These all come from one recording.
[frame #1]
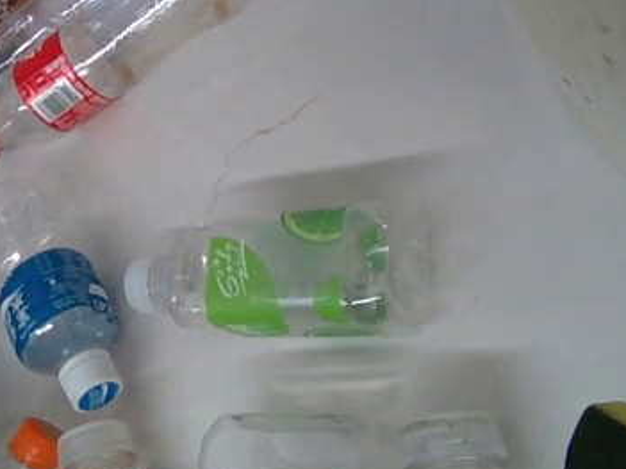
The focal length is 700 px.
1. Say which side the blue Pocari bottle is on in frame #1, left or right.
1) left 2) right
1)
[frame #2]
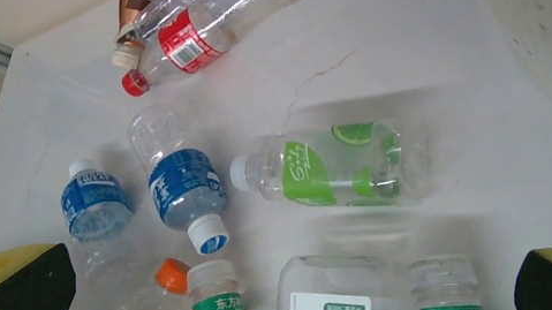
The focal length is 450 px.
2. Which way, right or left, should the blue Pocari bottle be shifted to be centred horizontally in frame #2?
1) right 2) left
1)
